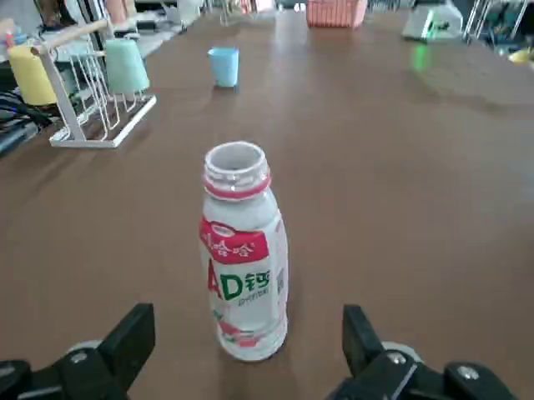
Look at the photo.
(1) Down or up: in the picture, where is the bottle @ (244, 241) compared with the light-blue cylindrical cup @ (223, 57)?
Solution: Down
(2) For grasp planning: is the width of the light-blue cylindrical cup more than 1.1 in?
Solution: Yes
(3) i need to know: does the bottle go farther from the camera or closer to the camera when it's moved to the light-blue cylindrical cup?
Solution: Farther
